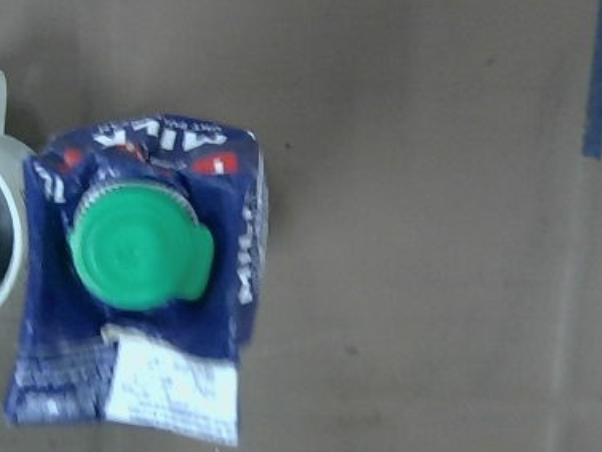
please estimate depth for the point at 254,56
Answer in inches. Roughly 14.0 in from the viewpoint.
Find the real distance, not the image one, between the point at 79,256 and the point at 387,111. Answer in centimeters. About 22.7 cm apart.
